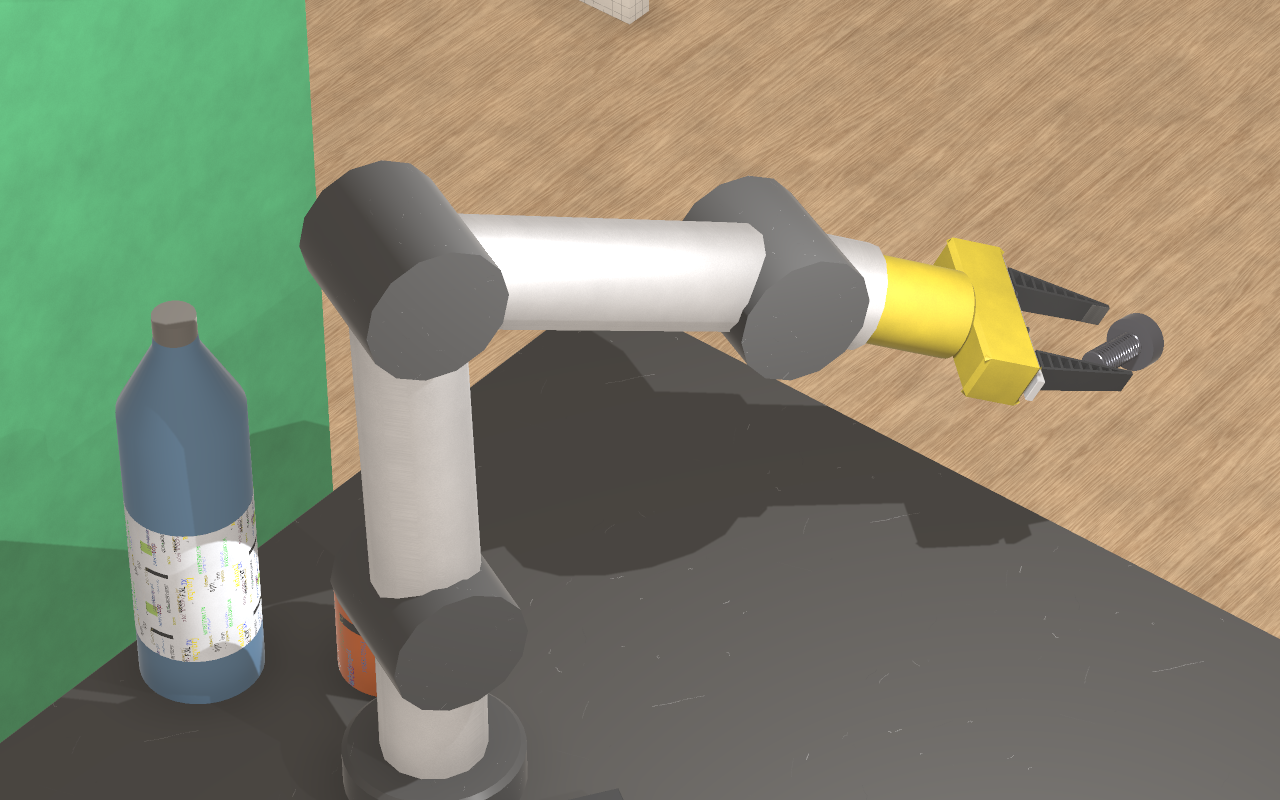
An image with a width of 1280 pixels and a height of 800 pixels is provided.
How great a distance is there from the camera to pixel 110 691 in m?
3.323

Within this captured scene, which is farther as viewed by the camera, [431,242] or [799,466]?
[799,466]

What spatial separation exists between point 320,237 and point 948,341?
1.616 ft

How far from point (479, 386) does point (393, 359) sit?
0.639m

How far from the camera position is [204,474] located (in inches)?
125.31

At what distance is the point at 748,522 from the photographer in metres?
3.458

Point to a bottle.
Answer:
(190, 517)

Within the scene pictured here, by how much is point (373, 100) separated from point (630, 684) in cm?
188.8

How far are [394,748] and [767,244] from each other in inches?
16.54

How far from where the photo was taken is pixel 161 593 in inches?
128.06

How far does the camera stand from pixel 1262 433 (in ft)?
15.417

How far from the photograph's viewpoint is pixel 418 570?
3.084 meters

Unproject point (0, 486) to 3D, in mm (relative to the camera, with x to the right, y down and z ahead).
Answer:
(-493, 67, 3692)

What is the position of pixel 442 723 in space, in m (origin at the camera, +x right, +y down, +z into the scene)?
(-0.131, 0.214, 3.174)

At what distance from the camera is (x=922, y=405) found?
4.733 metres

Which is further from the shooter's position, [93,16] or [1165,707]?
[93,16]

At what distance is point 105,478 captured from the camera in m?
3.798

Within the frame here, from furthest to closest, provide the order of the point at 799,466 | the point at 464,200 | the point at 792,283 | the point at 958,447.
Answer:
the point at 464,200 → the point at 958,447 → the point at 799,466 → the point at 792,283
